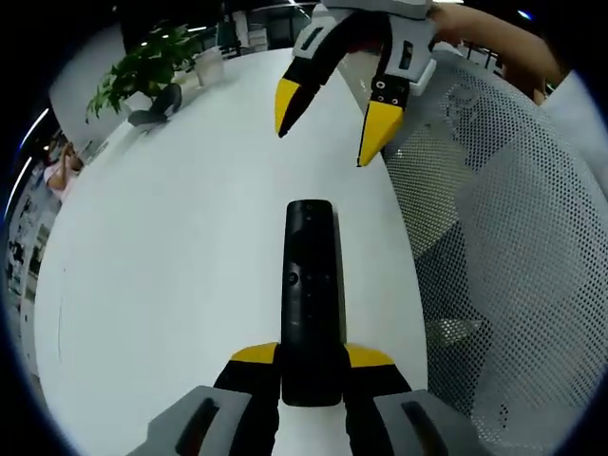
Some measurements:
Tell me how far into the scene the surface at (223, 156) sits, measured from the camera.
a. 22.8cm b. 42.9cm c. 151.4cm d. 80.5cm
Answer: a
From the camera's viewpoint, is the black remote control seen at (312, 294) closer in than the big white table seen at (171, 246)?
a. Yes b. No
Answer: a
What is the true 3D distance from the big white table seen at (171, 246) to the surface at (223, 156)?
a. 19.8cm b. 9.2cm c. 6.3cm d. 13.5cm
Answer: d
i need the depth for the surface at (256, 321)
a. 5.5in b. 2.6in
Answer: a
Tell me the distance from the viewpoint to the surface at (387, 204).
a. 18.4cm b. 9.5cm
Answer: a
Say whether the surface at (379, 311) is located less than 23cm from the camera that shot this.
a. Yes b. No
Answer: a
